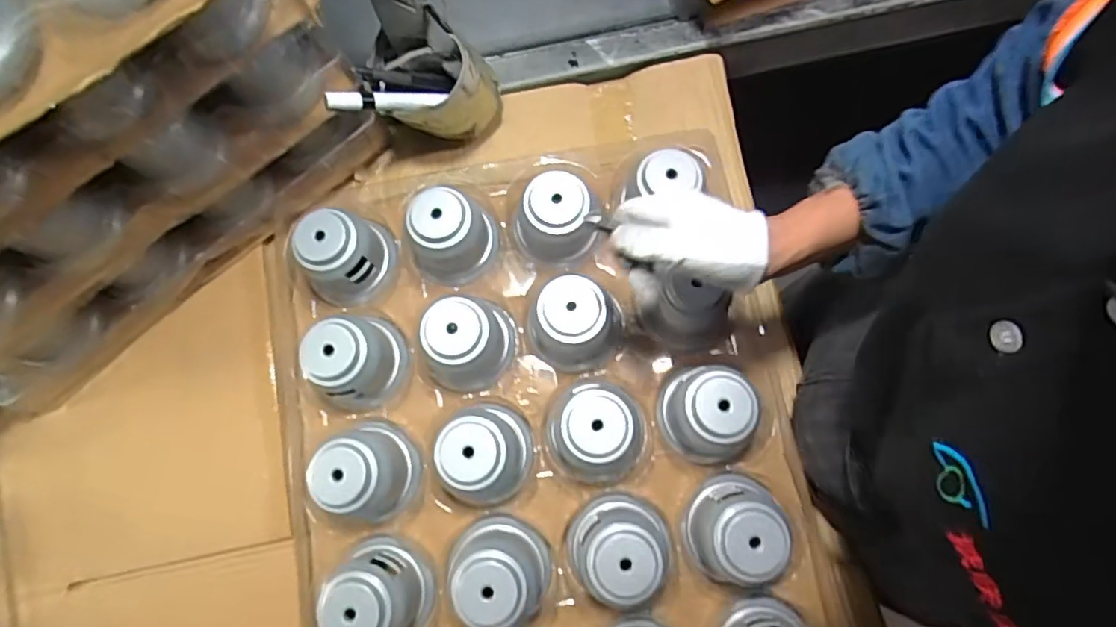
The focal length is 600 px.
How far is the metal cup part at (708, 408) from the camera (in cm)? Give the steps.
Edges: (658, 414), (761, 414)
Physical size: about 9.1 cm
Size in the image = 761 - 658 = 103 px
Distance = focal length * physical size / size in the image = 600 * 9.1 / 103 = 53.0 cm
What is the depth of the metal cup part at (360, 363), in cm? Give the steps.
Edges: (298, 362), (409, 362)
Physical size: about 10.1 cm
Size in the image = 409 - 298 = 111 px
Distance = focal length * physical size / size in the image = 600 * 10.1 / 111 = 54.6 cm
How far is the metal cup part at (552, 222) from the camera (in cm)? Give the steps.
Edges: (556, 169), (556, 263)
Physical size: about 9.0 cm
Size in the image = 263 - 169 = 94 px
Distance = focal length * physical size / size in the image = 600 * 9.0 / 94 = 57.4 cm
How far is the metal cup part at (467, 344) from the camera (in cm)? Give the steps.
Edges: (419, 344), (516, 344)
Physical size: about 8.8 cm
Size in the image = 516 - 419 = 97 px
Distance = focal length * physical size / size in the image = 600 * 8.8 / 97 = 54.4 cm
